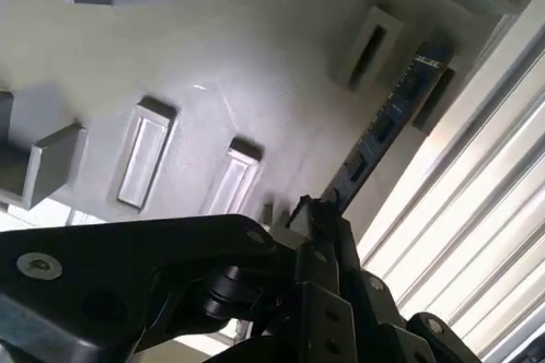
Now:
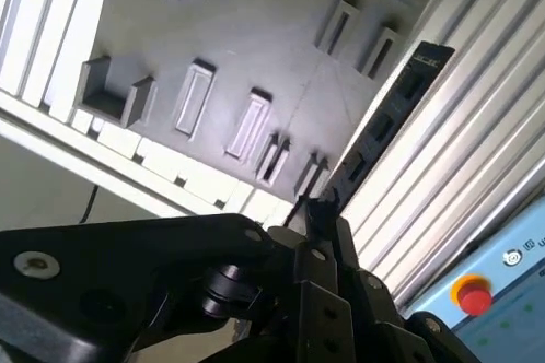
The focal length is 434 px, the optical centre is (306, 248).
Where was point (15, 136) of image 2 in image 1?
out of view
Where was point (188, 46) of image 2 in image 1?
[133, 77]
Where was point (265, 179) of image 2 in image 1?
hidden
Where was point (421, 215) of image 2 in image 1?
[474, 306]
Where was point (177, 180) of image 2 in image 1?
hidden
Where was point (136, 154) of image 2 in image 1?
hidden
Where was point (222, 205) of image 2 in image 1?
hidden
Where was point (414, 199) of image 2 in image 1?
[465, 286]
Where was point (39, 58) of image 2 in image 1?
out of view
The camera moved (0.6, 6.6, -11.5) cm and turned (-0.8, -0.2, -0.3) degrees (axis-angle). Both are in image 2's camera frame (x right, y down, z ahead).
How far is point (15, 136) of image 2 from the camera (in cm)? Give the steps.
Match in image 1: out of view, so can't triangulate
Estimated depth ≈ 35.4 cm
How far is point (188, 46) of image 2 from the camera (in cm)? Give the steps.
Match in image 1: (133, 77)
Lens distortion: small
With the camera's turn undone = (133, 77) rotated by (0.8, 0.2, 0.3) degrees = (135, 69)
Parallax in x = 135 - 188 = -53 px
Pixels from centre = 135 - 306 = -171 px
Depth = (focal length * move right - pixels from centre * move ahead) / parallax = (434 * 0.6 - (-171) * (-11.5)) / (-53) = (260.4 - 1966.5) / (-53) = -1706.1 / (-53) = 32.2 cm
